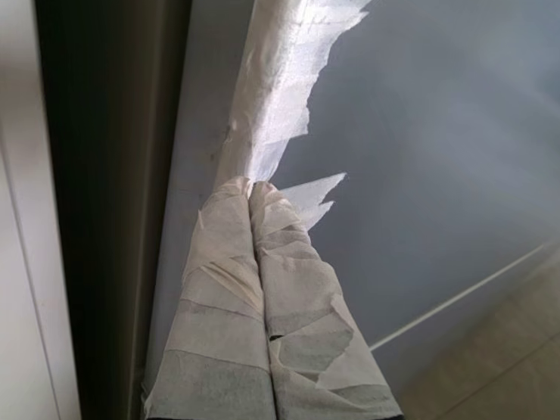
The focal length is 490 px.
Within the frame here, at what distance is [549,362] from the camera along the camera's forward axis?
1.517 metres

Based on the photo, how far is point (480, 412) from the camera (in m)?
1.350

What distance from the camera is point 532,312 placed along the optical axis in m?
1.624

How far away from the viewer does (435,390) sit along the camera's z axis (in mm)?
1361

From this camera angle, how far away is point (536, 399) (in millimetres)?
1419

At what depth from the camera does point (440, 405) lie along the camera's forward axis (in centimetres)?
133.5
